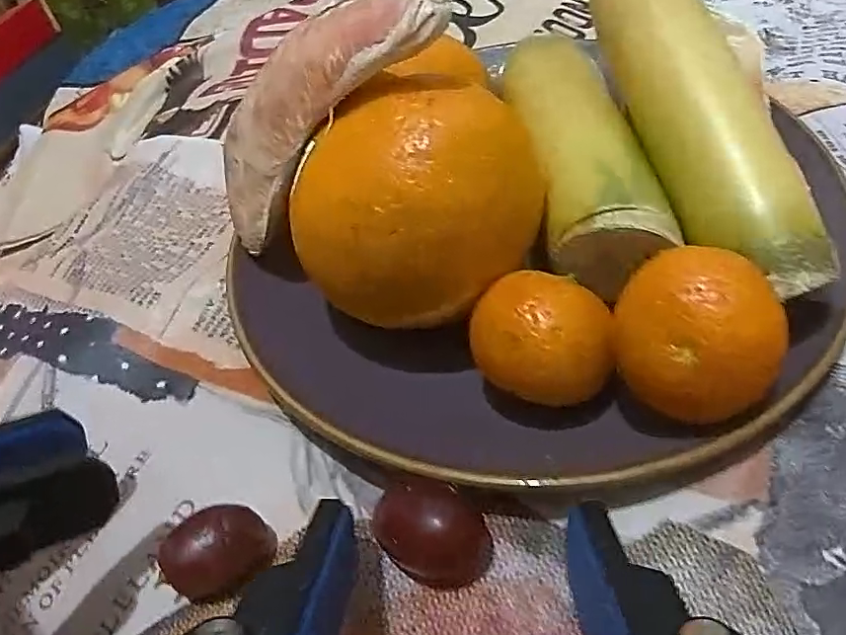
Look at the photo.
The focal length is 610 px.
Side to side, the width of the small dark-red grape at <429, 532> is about 2.6 cm.
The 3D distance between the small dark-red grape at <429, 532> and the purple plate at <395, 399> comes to 4.3 cm.
